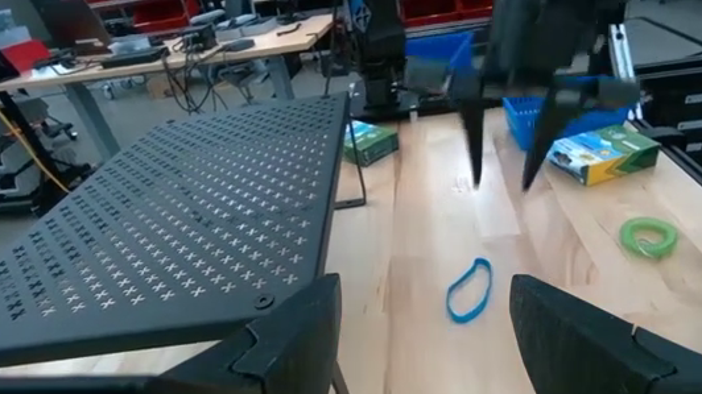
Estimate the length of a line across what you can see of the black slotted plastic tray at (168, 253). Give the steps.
Actual size ≈ 21.4 cm
Opposite edges: (3, 255), (332, 208)
Size in pixels = √((332 - 3)² + (255 - 208)²) = 332 px
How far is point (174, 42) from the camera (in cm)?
214.0
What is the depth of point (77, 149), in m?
3.199
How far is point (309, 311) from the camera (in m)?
0.083
